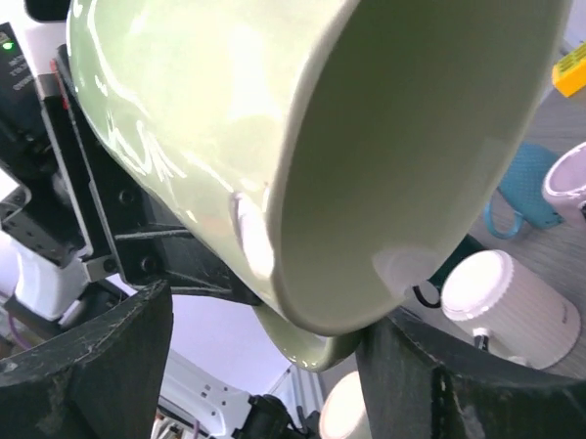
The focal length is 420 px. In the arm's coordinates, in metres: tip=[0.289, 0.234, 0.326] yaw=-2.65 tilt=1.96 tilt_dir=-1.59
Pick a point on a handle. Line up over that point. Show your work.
Handle: pixel (315, 354)
Going straight down, the gripper lands at: (260, 290)
Offset right in the picture ~ 0.003 m
Offset up in the picture ~ -0.026 m
Picture right, in the arm's axes = (cos(yaw), sin(yaw)) = (cos(-2.65), sin(-2.65)) = (-0.882, -0.472)
Picture up, in the arm's axes = (-sin(yaw), cos(yaw)) = (0.472, -0.882)
Move = offset right * picture right + offset up * picture up = 0.003 * (-0.882, -0.472) + (-0.026) * (0.472, -0.882) = (-0.015, 0.022) m
Goal = tip + move = (0.289, 0.234) + (-0.015, 0.022) = (0.274, 0.256) m
Distance to move = sqrt((-0.015)**2 + 0.022**2) = 0.027 m
Lined up to begin with (within 0.02 m)? 0.027 >= 0.02, so no
